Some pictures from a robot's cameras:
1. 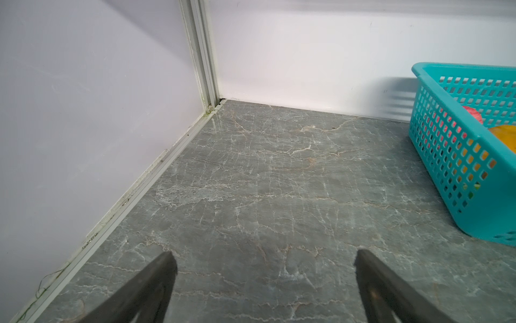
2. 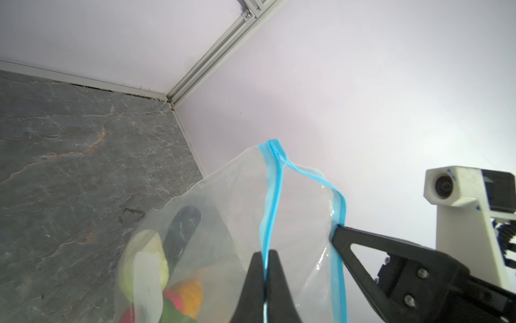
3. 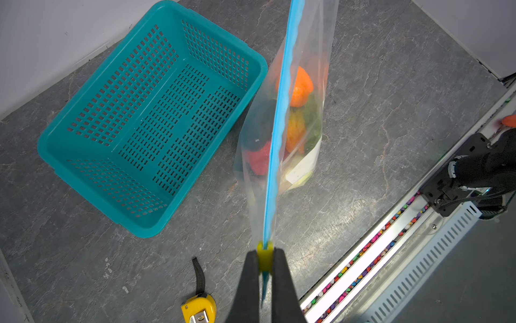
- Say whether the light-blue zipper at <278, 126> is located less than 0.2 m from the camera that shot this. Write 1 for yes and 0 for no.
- 1
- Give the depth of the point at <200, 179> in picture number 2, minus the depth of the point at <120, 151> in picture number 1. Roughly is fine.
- 0.31 m
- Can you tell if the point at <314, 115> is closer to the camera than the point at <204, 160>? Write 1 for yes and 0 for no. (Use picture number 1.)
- 0
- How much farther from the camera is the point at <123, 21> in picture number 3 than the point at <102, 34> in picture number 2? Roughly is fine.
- 0.09 m
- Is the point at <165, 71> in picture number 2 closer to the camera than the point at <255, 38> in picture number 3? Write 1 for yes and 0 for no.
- 0
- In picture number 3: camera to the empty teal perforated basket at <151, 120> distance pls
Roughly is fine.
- 0.42 m
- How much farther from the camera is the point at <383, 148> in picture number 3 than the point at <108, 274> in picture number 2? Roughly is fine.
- 0.10 m
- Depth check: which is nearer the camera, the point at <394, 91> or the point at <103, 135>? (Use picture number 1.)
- The point at <103, 135>
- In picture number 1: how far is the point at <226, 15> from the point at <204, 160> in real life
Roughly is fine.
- 0.29 m
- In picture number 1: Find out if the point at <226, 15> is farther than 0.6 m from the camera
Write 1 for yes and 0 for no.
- 0
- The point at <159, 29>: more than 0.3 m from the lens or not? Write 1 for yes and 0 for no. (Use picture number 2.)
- 1
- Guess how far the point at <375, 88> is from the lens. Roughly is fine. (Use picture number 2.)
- 0.45 m
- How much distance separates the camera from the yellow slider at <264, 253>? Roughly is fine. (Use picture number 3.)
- 0.09 m
